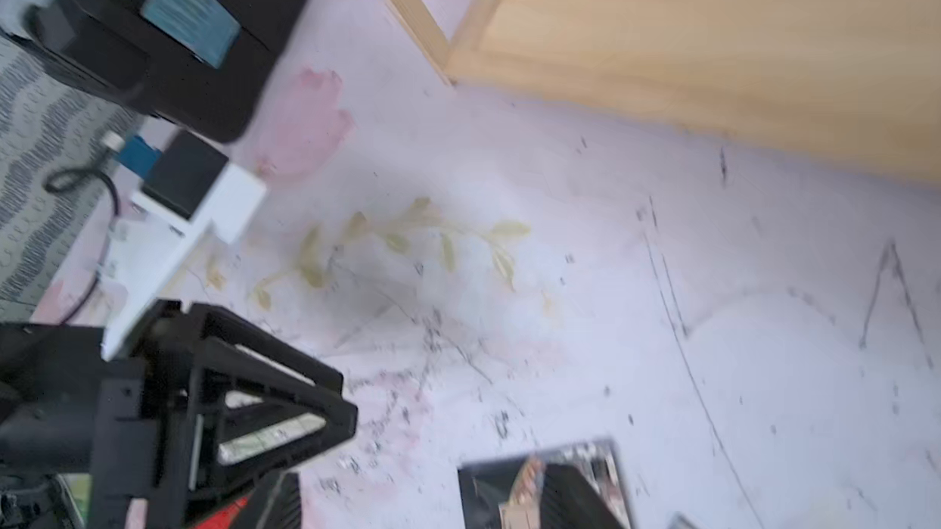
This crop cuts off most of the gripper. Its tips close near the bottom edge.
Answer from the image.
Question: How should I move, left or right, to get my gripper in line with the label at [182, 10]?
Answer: left

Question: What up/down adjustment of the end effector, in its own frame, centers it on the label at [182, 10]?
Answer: up by 0.035 m

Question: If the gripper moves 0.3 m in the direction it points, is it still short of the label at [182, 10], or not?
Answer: yes

